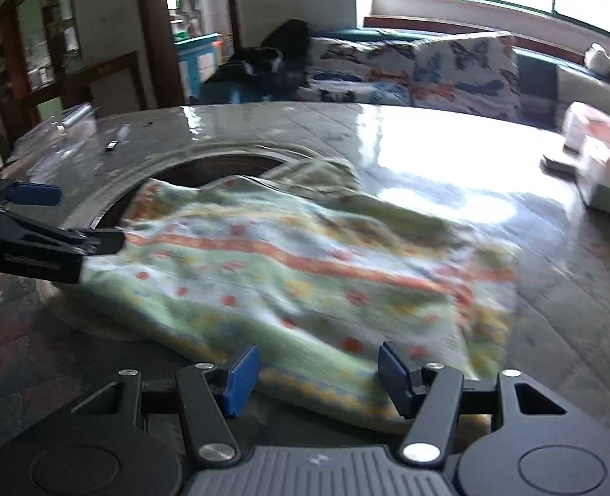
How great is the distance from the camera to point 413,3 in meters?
1.92

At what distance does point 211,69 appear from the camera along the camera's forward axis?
328.6 cm

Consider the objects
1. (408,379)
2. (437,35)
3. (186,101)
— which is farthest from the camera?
(186,101)

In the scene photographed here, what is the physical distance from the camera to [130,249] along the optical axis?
0.25 meters

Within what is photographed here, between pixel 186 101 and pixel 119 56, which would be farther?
pixel 186 101

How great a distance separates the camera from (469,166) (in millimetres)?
343

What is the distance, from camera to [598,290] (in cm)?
18.9

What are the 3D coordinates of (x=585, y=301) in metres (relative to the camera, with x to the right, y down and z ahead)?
(0.197, 0.035, 0.183)

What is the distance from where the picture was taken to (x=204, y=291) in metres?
0.20

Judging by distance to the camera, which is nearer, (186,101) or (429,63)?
(429,63)

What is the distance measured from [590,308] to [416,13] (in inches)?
99.23

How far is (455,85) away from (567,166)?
1.45 meters

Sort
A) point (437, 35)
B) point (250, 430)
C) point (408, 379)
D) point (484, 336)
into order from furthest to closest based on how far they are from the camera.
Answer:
point (437, 35), point (484, 336), point (250, 430), point (408, 379)

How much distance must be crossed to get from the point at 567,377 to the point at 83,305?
0.32 metres

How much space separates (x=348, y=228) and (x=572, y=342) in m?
0.17

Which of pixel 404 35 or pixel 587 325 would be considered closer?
pixel 587 325

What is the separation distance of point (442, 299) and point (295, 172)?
192 millimetres

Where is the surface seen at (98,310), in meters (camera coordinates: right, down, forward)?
(-0.142, 0.041, 0.205)

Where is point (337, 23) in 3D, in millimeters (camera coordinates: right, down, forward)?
(173, -1327, 1733)

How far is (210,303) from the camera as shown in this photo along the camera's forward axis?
189 mm

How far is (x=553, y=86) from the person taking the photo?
4.470ft

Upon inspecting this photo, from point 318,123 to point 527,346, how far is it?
1.303 feet

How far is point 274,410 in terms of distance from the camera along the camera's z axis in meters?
0.15
